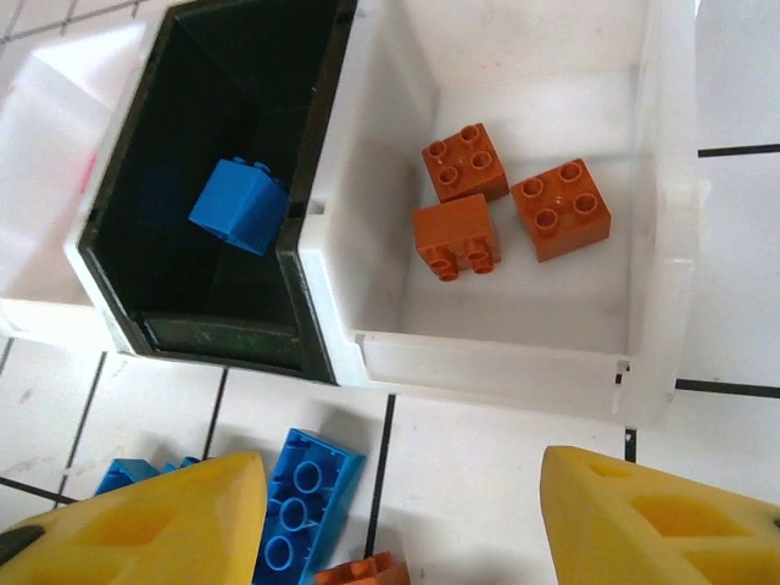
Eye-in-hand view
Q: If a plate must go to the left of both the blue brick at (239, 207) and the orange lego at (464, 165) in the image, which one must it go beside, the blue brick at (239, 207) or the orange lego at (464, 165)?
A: The blue brick
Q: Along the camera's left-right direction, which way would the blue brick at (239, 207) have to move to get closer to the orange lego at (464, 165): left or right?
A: Right
